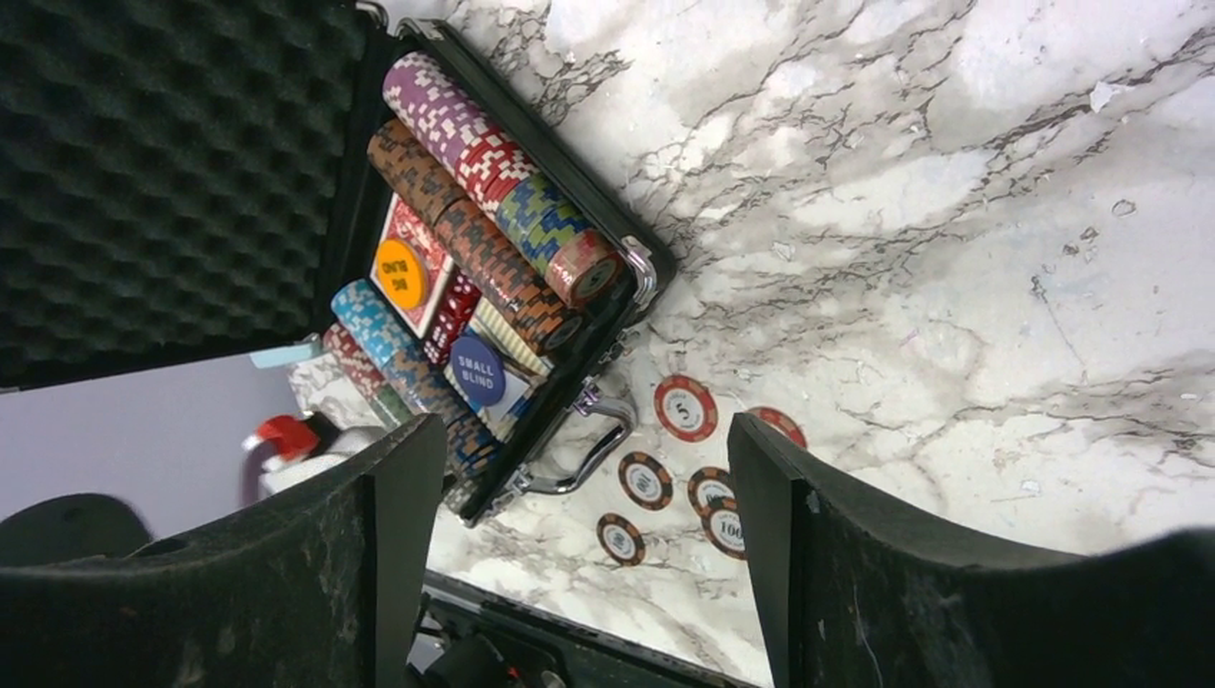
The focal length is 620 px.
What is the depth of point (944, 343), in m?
0.253
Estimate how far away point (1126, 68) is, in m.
0.192
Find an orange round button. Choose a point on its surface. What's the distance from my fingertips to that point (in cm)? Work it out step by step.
Where the fingertips would meet: pixel (589, 426), depth ≈ 14.9 cm
Orange round button: pixel (399, 265), depth ≈ 41.6 cm
Ahead = object depth - fingertip depth = 41.6 - 14.9 = 26.7 cm
Right of the fingertips ≈ -13.7 cm
Down from the fingertips ≈ -7.4 cm
Total distance = sqrt(ahead^2 + right^2 + down^2) = sqrt(26.7^2 + (-13.7)^2 + (-7.4)^2) = 30.9 cm
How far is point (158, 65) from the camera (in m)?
0.303
